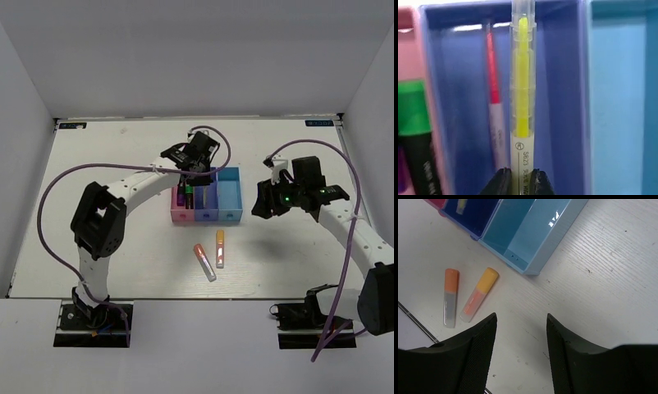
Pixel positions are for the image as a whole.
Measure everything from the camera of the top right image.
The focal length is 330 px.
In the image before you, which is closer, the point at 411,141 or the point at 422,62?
the point at 422,62

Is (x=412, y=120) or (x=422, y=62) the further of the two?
(x=412, y=120)

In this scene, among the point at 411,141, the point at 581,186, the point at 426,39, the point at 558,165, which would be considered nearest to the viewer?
the point at 426,39

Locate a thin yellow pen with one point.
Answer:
(522, 97)

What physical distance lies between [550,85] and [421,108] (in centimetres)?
8.5

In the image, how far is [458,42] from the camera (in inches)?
8.51

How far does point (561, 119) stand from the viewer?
0.209 metres

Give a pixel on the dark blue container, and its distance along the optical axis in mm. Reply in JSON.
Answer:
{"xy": [560, 88], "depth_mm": 202}

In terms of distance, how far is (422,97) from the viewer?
201 millimetres

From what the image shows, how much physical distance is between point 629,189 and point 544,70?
4.79 inches

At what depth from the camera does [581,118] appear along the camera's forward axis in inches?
6.72

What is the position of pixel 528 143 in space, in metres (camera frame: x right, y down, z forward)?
(0.000, 0.019, 0.133)

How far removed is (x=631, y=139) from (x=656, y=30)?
8.2 cm

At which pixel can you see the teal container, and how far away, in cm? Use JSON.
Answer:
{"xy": [647, 97], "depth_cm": 24.4}

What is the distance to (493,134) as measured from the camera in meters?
0.226

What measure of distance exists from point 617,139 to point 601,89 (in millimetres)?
42

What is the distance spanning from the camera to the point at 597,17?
0.232 metres

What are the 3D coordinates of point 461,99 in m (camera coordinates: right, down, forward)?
(-0.045, 0.002, 0.222)

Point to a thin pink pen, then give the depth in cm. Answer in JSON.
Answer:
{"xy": [494, 97], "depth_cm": 22.5}

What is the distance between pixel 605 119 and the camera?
0.800 feet

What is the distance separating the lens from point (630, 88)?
0.803ft
